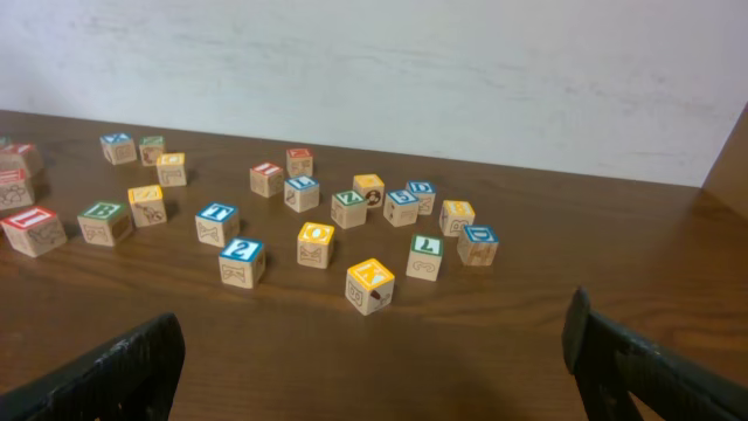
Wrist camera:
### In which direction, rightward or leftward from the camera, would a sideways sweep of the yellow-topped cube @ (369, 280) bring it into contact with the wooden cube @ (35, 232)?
leftward

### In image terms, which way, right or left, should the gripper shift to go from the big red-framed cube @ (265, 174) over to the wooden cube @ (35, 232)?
left

